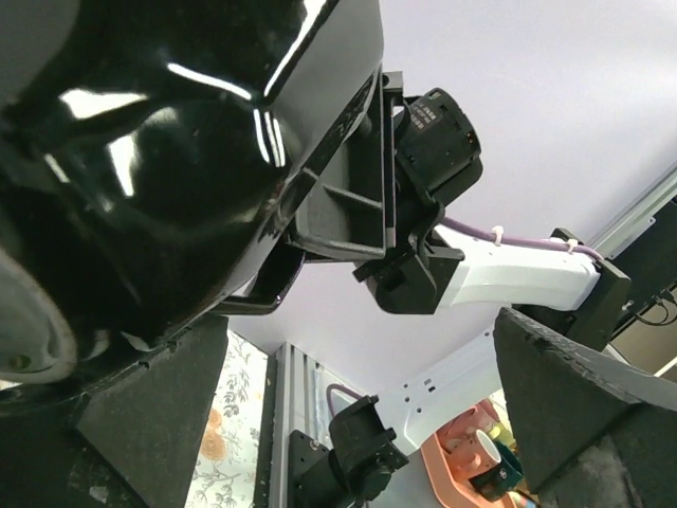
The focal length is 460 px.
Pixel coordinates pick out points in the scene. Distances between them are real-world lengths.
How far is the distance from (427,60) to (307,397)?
538 millimetres

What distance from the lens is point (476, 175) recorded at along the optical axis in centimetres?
32.7

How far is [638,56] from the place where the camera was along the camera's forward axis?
0.674m

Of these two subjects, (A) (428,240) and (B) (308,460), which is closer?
(A) (428,240)

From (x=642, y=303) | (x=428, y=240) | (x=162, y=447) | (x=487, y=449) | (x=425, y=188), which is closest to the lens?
(x=162, y=447)

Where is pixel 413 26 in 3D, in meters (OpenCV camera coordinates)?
(0.105, -0.316, 0.629)

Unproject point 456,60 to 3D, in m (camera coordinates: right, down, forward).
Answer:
(0.172, -0.281, 0.653)

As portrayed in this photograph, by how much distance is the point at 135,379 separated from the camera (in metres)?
0.092

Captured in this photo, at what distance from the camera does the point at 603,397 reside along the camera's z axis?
0.250 feet

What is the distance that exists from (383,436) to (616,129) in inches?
24.44

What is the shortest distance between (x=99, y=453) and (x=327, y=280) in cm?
70.4

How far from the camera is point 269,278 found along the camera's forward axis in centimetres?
16.1

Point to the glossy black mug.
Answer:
[124,138]

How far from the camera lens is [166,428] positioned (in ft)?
0.348

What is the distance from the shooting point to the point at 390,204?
0.727 ft

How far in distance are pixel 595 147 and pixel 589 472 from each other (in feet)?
2.575

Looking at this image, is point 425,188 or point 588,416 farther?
point 425,188

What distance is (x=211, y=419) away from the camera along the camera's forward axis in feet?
1.802
